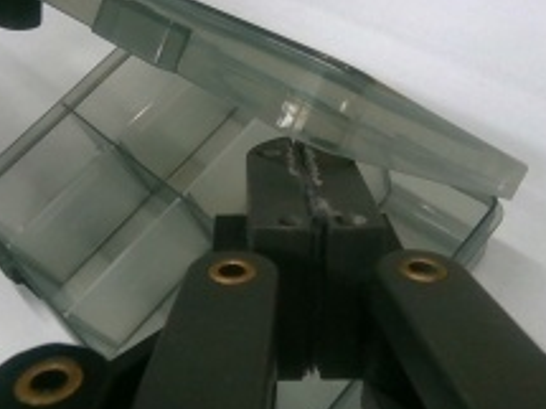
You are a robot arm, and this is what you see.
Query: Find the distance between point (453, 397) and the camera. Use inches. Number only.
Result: 2.2
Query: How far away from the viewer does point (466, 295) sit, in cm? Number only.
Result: 7.3
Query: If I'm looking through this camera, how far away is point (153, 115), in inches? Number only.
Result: 9.8
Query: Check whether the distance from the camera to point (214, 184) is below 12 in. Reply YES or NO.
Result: YES
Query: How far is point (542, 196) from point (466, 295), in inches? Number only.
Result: 6.8
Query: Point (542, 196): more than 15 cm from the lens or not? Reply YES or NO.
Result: YES
